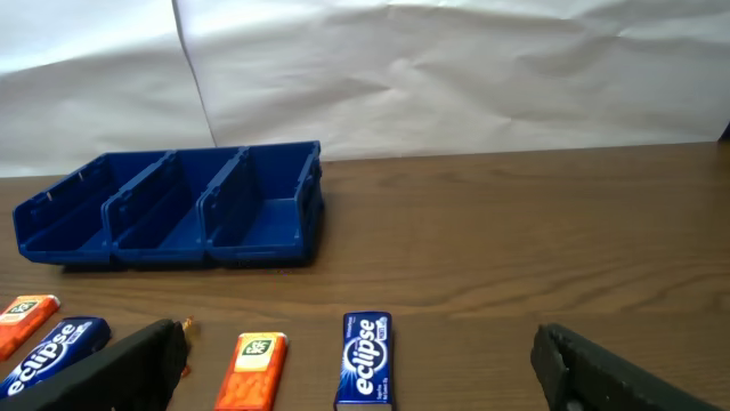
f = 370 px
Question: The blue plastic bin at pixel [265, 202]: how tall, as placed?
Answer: I'd say 8.4 cm.

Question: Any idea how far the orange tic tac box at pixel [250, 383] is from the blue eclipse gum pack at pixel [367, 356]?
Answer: I get 8.5 cm.

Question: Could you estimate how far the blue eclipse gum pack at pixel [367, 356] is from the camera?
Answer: I'd estimate 25.4 cm.

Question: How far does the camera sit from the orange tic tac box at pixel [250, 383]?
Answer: I'd estimate 26.1 cm.

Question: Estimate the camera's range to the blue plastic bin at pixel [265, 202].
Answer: The camera is 50.7 cm from the blue plastic bin at pixel [265, 202].

